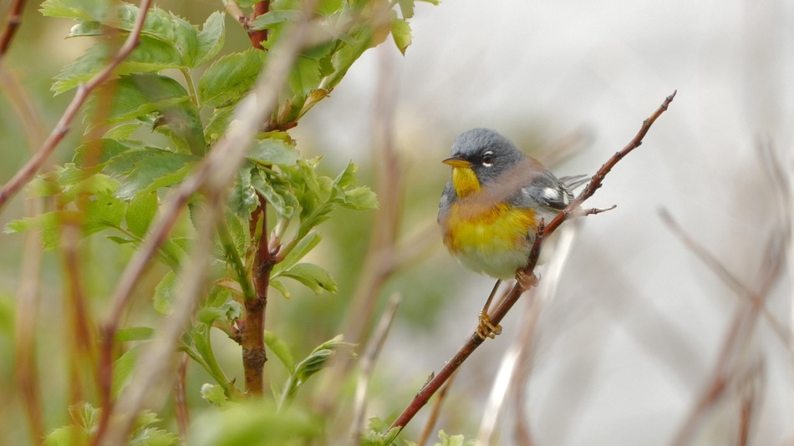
Operator: Compute the depth of the spot at x=203, y=59 in camera coordinates. [centimetres]
Robot: 62.0
Operator: How far from the camera would you say the serrated green leaf near x=134, y=63 is? [centimetres]
Robot: 60.0
Operator: How far does the spot at x=82, y=180 lie from the point of view of this shot? [centimetres]
Robot: 60.0
